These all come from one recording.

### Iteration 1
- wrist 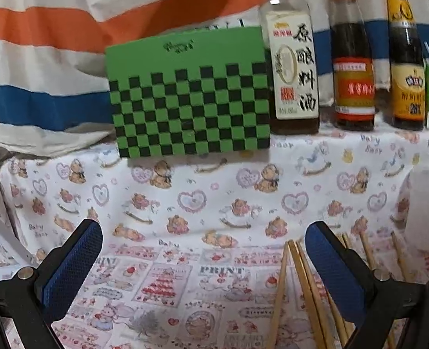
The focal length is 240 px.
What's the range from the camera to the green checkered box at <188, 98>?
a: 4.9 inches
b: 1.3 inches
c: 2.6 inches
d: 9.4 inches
d

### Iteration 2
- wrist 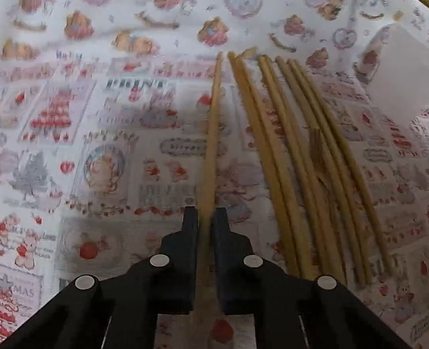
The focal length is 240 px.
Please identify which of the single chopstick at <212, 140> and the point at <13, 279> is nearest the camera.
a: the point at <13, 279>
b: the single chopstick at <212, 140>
a
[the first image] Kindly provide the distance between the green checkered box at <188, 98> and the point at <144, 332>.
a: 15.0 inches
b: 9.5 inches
b
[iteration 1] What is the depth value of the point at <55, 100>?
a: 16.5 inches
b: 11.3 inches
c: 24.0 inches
b
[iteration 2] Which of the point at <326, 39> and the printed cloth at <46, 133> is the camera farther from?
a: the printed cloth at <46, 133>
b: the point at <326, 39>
b
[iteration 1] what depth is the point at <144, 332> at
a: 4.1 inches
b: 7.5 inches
b
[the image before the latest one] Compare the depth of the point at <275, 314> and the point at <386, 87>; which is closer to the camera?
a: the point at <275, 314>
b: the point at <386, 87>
a
